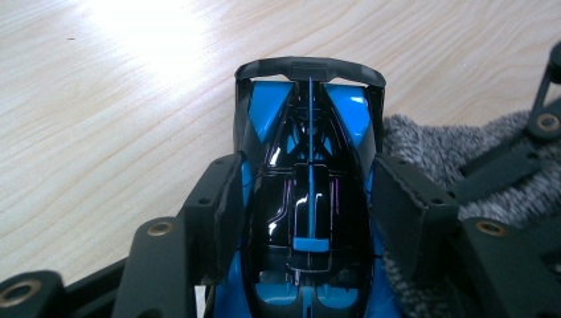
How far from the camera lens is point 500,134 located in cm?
10.8

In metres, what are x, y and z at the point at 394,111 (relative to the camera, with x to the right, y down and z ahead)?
(0.066, -0.028, 0.167)

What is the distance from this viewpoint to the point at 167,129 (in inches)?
6.06

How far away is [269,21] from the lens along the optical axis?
205 millimetres

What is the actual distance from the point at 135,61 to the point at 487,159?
0.632ft

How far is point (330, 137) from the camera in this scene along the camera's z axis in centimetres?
11.6

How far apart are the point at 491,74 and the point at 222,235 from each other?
0.671ft

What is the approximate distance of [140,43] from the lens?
18.8 cm

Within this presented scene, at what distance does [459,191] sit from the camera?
0.104m

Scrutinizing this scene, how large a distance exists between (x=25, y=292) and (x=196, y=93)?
0.434ft

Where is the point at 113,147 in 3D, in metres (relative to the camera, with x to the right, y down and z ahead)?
(-0.086, -0.006, 0.147)

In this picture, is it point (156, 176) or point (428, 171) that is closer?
point (428, 171)

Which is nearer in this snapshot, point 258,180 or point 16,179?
point 258,180

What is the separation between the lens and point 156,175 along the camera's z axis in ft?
0.459

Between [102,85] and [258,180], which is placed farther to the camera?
[102,85]

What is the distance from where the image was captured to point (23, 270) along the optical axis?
0.380ft

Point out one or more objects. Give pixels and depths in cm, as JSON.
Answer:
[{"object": "blue toy car", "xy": [307, 164], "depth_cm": 9.5}]

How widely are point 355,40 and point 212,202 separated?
0.173 m
